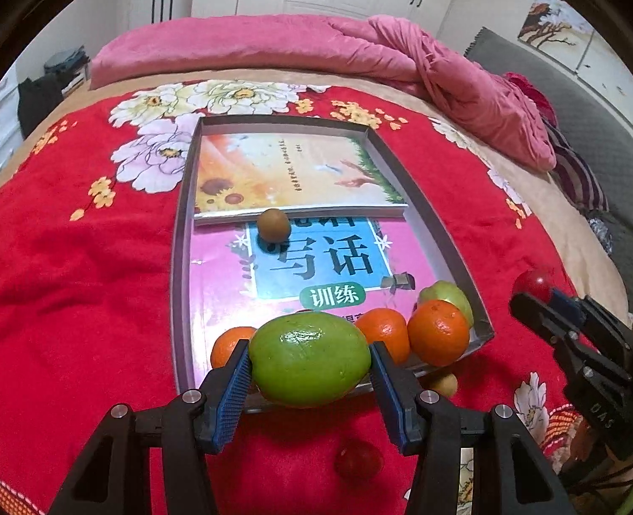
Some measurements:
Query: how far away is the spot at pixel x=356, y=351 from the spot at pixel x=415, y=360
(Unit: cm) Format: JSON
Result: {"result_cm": 7.0}
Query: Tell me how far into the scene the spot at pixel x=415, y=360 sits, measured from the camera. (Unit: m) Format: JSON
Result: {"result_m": 0.146}
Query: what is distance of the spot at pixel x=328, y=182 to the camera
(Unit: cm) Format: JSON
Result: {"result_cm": 25.3}
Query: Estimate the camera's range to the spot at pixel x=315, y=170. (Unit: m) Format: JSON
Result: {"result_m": 0.262}
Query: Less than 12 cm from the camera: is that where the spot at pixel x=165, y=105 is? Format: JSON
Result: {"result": false}
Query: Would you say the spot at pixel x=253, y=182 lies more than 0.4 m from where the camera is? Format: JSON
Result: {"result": false}
